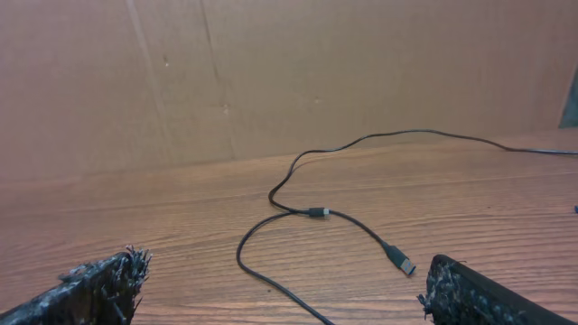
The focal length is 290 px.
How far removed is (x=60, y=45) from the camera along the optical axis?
587mm

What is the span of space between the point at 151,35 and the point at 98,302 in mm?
604

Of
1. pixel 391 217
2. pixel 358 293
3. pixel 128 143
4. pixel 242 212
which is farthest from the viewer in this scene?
pixel 128 143

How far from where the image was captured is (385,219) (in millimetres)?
398

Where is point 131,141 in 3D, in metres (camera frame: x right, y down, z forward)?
(-0.353, -0.045, 0.665)

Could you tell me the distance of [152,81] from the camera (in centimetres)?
60.3

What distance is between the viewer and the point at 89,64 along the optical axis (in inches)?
23.54

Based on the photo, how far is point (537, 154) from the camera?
49.8cm

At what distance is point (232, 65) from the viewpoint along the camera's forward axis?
57.7 cm

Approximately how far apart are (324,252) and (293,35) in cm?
39.4

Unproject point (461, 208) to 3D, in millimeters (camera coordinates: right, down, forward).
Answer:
(238, 65, 396)

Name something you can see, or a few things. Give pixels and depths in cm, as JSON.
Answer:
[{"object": "inline connector", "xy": [316, 212], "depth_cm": 42.3}, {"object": "silver-tipped plug", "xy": [404, 264], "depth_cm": 31.6}]

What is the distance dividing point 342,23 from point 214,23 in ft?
0.78

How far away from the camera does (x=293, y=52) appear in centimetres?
55.8

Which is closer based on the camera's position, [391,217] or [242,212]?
[391,217]

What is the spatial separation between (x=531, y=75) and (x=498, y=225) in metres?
0.36

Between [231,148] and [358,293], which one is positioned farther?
[231,148]

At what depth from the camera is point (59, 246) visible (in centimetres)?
44.7
